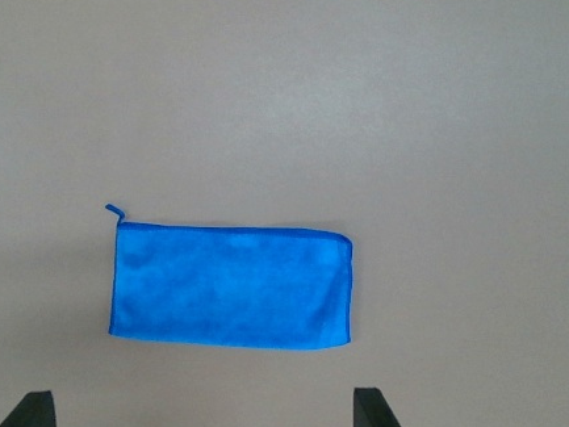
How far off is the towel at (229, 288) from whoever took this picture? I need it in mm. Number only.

628

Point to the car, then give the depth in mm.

not found

